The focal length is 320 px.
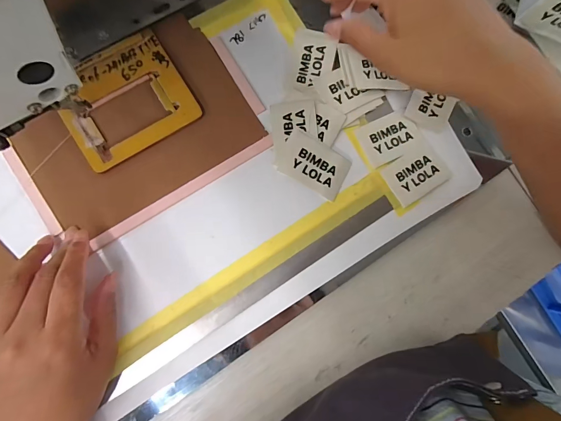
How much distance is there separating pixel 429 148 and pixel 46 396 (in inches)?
13.92

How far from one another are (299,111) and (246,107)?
0.163 ft

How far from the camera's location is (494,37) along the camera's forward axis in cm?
20.7

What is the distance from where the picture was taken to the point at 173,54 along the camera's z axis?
0.959 feet

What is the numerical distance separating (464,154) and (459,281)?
0.12m

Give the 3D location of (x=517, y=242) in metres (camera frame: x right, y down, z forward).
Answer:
(0.243, 0.032, 0.330)

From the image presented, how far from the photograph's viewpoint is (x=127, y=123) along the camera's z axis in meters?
0.29

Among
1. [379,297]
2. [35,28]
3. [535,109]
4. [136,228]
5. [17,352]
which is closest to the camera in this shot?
[35,28]

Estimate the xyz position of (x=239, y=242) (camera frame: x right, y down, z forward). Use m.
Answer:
(-0.036, 0.028, 0.285)

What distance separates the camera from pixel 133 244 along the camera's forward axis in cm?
27.4

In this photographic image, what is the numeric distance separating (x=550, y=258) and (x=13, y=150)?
51.5 cm

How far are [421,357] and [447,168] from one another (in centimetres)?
17.2

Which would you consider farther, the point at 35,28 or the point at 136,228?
the point at 136,228

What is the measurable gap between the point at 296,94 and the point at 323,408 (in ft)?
0.84

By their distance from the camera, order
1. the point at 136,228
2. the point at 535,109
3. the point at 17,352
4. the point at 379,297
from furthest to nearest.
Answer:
the point at 379,297 → the point at 136,228 → the point at 535,109 → the point at 17,352

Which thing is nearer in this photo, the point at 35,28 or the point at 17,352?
the point at 35,28

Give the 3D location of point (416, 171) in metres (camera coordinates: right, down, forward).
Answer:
(0.128, -0.037, 0.302)

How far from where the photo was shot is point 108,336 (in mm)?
252

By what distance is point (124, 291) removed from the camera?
0.27 m

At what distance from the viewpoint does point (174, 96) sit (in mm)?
288

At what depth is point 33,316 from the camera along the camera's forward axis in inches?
8.29

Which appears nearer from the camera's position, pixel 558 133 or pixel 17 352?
pixel 17 352

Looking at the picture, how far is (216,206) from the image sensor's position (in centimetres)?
28.5
